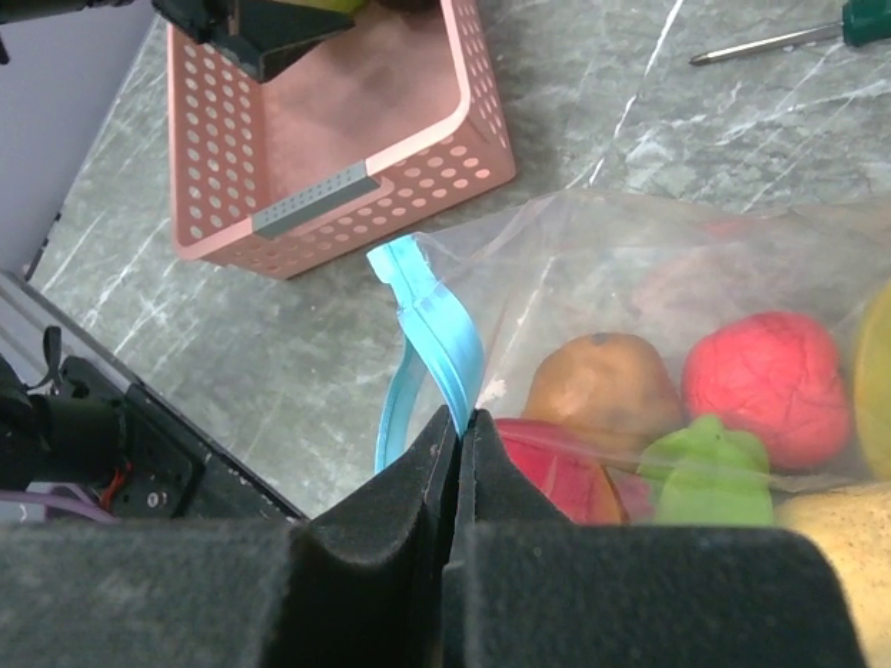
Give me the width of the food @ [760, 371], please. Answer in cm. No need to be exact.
Maybe 6 cm.
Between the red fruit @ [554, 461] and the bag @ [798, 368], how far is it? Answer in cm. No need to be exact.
~10 cm
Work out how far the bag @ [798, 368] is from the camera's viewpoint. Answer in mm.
Maybe 235 mm.
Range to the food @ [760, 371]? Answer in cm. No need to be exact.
It's roughly 24 cm from the lens.
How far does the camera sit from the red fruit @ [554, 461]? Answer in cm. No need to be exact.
Roughly 24 cm.
